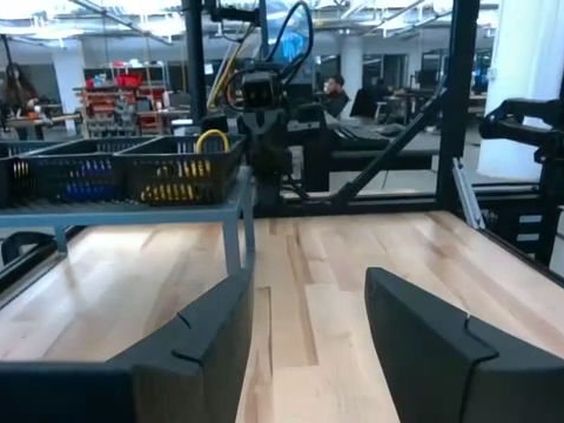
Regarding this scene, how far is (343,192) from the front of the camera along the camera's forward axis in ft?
2.541

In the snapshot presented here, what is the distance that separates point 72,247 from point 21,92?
3.877 m

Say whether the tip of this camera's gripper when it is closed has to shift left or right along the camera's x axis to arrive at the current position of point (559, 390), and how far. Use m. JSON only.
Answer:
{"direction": "right", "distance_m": 0.023}

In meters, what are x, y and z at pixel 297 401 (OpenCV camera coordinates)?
(0.013, 0.158, 0.314)

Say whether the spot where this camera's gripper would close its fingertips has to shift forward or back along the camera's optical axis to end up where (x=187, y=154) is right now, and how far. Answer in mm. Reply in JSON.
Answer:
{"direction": "forward", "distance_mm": 318}

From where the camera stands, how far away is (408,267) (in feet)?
1.786

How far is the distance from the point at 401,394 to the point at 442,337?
0.025m

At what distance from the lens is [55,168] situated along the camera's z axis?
0.441m

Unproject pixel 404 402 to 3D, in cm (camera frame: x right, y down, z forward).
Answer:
(2.7, 4.1, 8.2)

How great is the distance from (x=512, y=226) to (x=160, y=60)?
12.125 ft

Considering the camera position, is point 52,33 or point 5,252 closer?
point 5,252

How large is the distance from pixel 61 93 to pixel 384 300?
4.459 metres

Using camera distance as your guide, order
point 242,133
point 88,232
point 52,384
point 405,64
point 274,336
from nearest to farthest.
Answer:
point 52,384 → point 274,336 → point 242,133 → point 88,232 → point 405,64

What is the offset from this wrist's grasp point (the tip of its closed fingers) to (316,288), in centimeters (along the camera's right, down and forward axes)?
(3.6, 7.9, 38.3)

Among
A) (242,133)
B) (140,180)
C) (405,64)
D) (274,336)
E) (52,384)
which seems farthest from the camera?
(405,64)

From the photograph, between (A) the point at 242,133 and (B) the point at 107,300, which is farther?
(A) the point at 242,133

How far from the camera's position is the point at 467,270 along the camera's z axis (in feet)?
1.731

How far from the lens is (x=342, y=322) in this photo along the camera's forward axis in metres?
0.420

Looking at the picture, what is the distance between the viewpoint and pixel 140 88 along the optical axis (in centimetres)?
368.3

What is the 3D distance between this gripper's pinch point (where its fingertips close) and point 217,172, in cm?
34.1

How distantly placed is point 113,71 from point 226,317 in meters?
4.145

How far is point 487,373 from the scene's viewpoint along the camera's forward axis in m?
0.055

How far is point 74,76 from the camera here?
373.7 centimetres

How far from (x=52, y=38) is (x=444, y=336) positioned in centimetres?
453.6

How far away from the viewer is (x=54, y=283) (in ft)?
1.710

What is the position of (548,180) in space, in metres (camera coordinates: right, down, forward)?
(0.549, -0.064, 0.787)

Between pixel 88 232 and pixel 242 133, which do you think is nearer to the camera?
pixel 242 133
